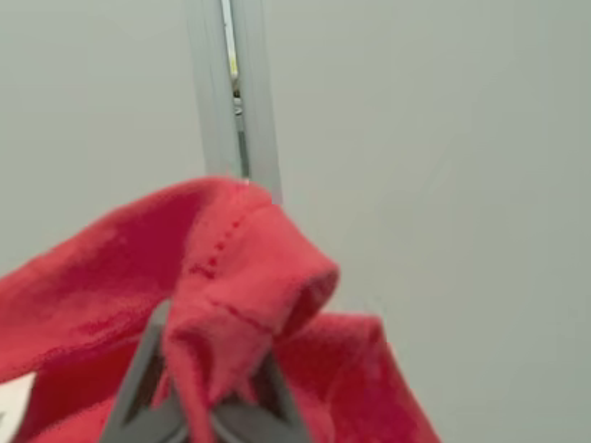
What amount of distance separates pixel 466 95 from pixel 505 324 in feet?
0.730

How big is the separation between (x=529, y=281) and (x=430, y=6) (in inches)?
10.89

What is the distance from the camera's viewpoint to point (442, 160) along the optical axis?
2.336 ft

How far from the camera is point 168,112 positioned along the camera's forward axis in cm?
72.4

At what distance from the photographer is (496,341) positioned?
0.723 meters

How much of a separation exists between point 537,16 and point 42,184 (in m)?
0.512

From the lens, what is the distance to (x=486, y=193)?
2.336 feet

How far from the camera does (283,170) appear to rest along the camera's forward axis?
0.724 metres

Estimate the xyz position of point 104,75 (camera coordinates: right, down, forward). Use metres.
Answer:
(-0.200, -0.153, 0.727)

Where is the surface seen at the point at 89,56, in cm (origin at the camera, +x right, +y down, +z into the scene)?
(-21.5, -17.3, 72.7)

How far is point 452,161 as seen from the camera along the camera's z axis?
28.01 inches

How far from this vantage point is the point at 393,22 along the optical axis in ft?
2.314

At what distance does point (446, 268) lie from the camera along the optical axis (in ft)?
2.364

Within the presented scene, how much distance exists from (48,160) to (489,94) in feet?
1.466

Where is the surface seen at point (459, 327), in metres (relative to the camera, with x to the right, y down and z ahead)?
(0.158, 0.105, 0.725)

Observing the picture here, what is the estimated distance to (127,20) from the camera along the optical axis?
2.369 feet

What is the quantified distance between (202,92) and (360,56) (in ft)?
0.519

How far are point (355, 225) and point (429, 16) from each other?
207 mm
